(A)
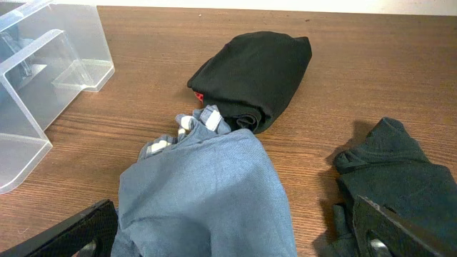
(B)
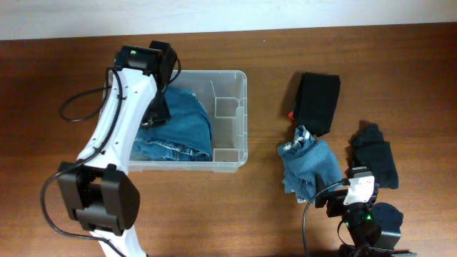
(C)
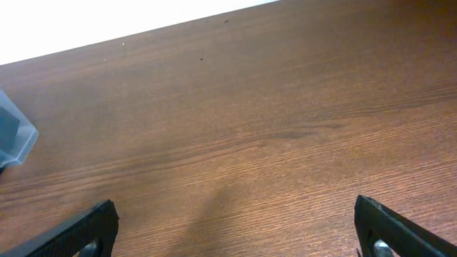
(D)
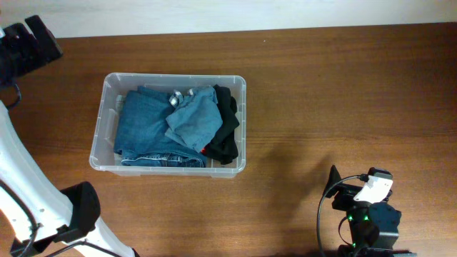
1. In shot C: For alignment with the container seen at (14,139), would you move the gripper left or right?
I'd say left.
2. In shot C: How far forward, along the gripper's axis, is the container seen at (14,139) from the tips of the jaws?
Estimated 0.209 m.
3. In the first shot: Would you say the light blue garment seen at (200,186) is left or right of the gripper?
Left!
